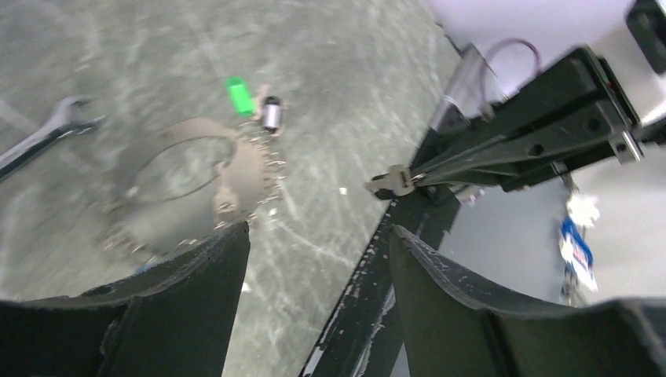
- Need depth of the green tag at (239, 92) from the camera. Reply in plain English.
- The range from the camera to the green tag at (239, 92) is 39.0 cm.
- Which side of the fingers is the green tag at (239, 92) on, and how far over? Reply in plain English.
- The sideways correction needed to align the end effector with the green tag at (239, 92) is 10.4 cm left.
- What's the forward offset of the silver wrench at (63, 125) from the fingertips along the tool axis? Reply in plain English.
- The forward distance from the fingertips along the gripper's axis to the silver wrench at (63, 125) is 14.3 cm.
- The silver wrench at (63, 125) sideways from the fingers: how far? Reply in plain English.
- In the left-right direction, the silver wrench at (63, 125) is displaced from the claw by 22.8 cm left.
